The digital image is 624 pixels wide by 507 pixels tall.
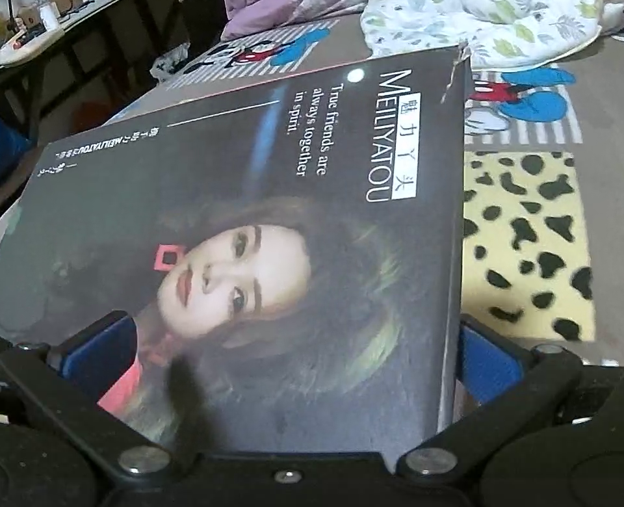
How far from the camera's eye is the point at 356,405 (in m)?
0.11

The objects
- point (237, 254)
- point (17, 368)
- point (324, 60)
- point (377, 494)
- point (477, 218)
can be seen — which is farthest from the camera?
point (324, 60)

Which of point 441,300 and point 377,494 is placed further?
point 441,300

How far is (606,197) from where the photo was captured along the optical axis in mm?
421

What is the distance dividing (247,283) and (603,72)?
0.70 meters

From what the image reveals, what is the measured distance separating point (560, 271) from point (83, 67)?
2143mm

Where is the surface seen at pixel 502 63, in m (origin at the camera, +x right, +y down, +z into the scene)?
(0.295, -0.283, 0.659)

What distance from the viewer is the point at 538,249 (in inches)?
15.81

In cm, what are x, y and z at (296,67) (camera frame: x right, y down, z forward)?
(-2.9, -36.0, 89.3)

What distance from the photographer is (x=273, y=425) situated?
0.12 metres

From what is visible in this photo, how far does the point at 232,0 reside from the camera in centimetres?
127.8

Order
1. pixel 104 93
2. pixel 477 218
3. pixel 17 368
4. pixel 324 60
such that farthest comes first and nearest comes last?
pixel 104 93 → pixel 324 60 → pixel 477 218 → pixel 17 368

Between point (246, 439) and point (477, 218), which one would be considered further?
point (477, 218)

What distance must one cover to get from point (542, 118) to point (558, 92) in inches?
3.19

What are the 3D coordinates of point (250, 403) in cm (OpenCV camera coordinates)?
(-1.5, 3.9, 12.0)

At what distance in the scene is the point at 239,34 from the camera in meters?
1.17

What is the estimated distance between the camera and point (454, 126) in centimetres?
13.8

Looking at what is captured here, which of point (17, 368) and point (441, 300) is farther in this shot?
point (441, 300)

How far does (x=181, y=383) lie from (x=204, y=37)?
65.58 inches

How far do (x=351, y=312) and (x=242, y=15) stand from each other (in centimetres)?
122.7

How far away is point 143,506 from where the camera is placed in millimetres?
49

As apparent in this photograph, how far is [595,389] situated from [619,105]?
606mm

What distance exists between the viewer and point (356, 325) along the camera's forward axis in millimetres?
121
